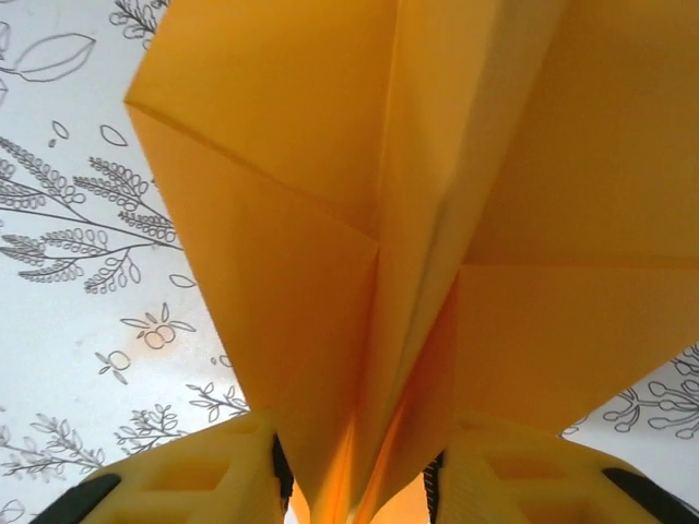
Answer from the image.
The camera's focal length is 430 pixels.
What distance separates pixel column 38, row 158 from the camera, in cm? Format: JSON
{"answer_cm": 10.1}

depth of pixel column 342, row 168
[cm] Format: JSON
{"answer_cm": 8.9}

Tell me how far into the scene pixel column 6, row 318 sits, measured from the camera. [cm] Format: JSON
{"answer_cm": 11.4}

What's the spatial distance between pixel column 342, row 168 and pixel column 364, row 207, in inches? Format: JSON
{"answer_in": 0.4}

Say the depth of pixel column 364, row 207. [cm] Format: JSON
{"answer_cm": 9.1}

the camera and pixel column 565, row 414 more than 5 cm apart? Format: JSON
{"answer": true}

